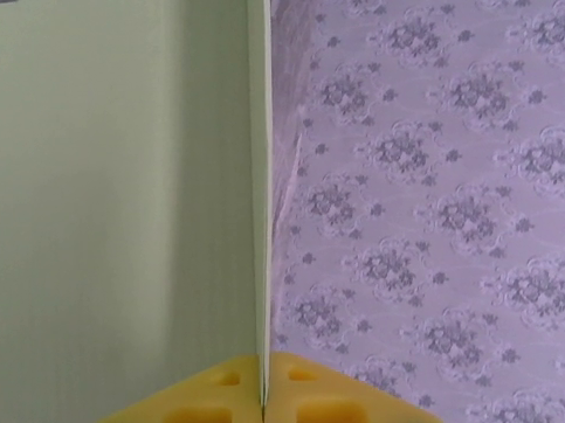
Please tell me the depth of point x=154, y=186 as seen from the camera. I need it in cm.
13.6 centimetres from the camera.
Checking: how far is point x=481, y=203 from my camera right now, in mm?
431 millimetres from the camera.
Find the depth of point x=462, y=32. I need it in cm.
About 44.4 centimetres.
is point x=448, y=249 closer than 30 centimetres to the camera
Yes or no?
no
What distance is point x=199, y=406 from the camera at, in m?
About 0.072 metres.
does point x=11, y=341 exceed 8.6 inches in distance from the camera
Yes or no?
no
